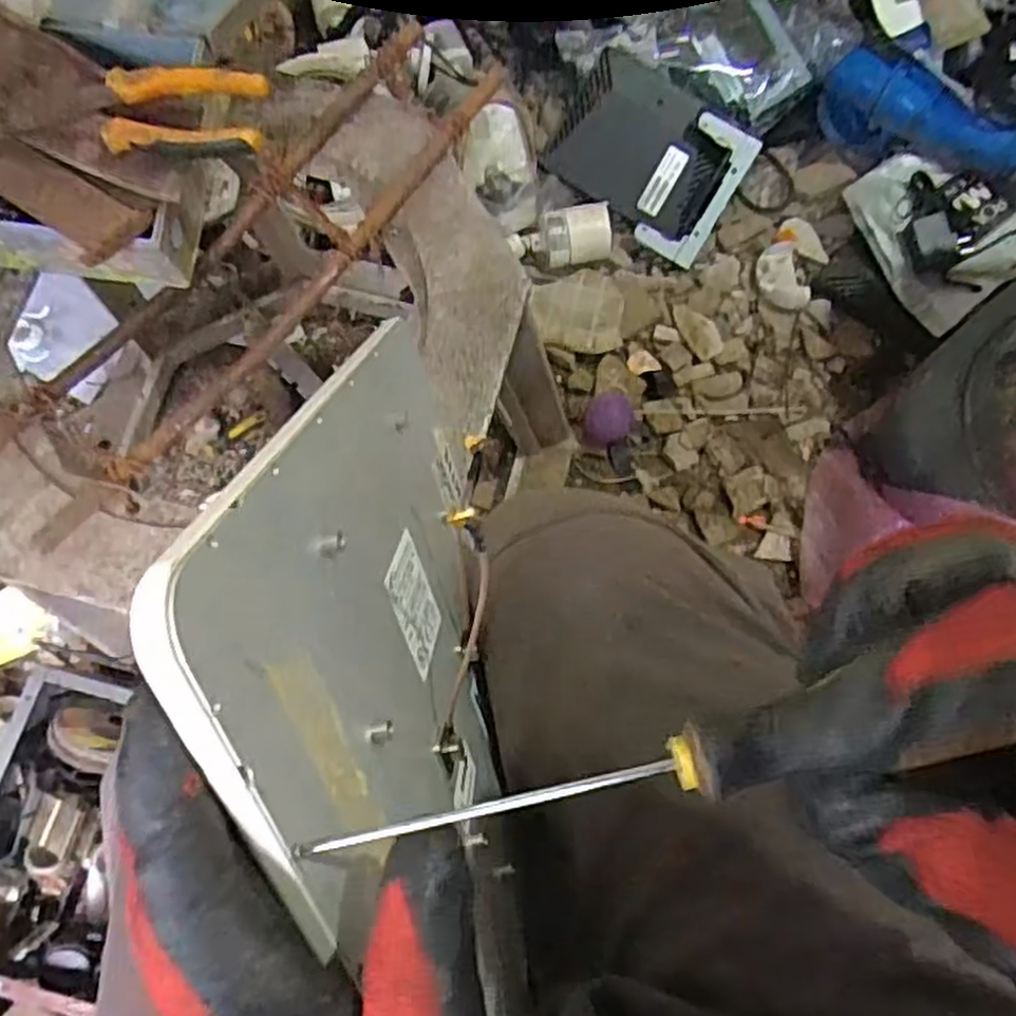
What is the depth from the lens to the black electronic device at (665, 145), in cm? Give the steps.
Edge pixels: (572, 101), (725, 208)
Physical size parallel to the image plane: about 21.3 cm
Size in pixels = sqrt((725 - 572)^2 + (208 - 101)^2) = 187 px
Focal length: about 800 px
Distance = focal length * physical size / size in pixels = 800 * 21.3 / 187 = 91.1 cm
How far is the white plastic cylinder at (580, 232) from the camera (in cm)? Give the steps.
Edge pixels: (539, 235), (612, 235)
Physical size parallel to the image plane: about 8.3 cm
Size in pixels = 612 - 539 = 73 px
Distance = focal length * physical size / size in pixels = 800 * 8.3 / 73 = 91.0 cm
